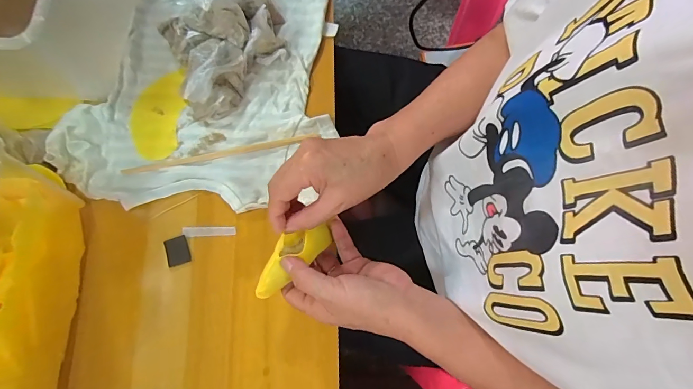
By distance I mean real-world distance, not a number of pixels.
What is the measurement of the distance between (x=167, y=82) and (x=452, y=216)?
1.235 feet

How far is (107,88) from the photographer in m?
0.440

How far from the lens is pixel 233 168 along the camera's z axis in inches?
16.74

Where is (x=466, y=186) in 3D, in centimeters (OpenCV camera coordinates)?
(10.6, -0.7, 32.6)

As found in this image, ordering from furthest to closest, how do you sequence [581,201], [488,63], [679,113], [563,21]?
[488,63]
[563,21]
[581,201]
[679,113]

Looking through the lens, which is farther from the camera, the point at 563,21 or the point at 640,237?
the point at 563,21

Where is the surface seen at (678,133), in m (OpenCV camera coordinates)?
(0.142, -0.026, 0.158)

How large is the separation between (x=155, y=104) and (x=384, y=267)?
340mm

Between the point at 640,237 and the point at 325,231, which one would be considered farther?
the point at 325,231

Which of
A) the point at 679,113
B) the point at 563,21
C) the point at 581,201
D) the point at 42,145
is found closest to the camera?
the point at 679,113

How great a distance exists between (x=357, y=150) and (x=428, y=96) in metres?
0.100

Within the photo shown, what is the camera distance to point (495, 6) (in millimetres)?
775

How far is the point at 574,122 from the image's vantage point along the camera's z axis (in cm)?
20.7

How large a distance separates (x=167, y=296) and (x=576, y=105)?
1.305ft

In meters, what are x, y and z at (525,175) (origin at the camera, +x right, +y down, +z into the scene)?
(0.119, -0.013, 0.246)

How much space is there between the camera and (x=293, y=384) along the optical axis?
0.373 m

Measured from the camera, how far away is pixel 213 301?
391 millimetres

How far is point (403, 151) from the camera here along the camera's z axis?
0.339 m

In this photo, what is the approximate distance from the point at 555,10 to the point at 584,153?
0.384ft

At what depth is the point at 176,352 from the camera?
375 millimetres

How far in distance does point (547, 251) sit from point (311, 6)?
0.419 m

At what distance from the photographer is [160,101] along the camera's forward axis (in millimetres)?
452

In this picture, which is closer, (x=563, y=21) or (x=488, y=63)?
(x=563, y=21)
